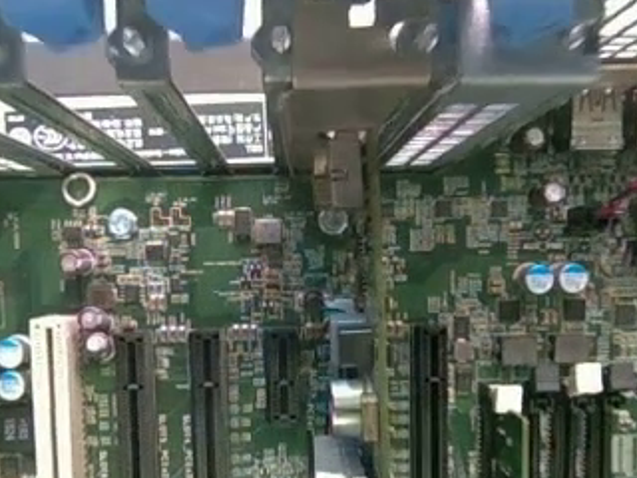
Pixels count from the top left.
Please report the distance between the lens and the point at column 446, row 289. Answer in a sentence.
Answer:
From where the picture was taken, the point at column 446, row 289 is about 22 centimetres away.
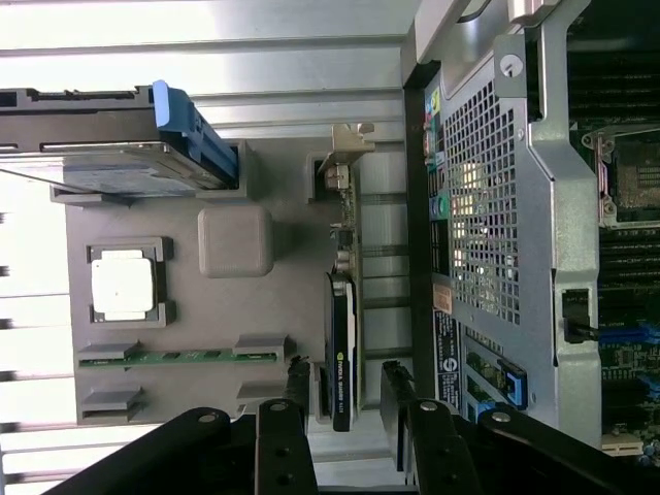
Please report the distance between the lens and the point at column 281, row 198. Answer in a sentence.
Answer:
From where the picture was taken, the point at column 281, row 198 is about 30 centimetres away.
